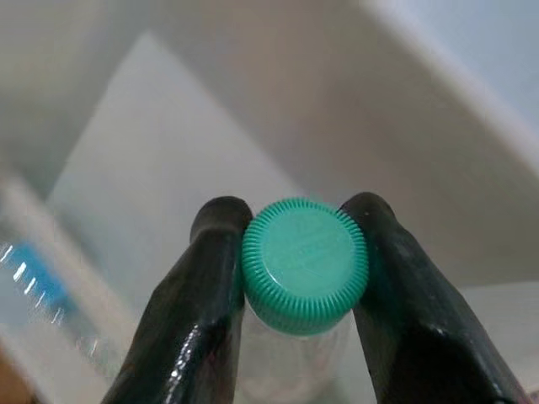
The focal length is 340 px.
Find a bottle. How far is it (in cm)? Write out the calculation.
Location: (305, 265)
Edge pixels: (248, 300), (356, 303)
Apparent size = √((356 − 248)² + (303 − 300)²) = 108 px
True size ≈ 2.3 cm
Depth = focal length × true size ÷ apparent size = 340 × 2.3 ÷ 108 = 7.2 cm
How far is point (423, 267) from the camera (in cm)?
6.6
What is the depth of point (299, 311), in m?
0.070
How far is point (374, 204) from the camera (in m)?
0.087
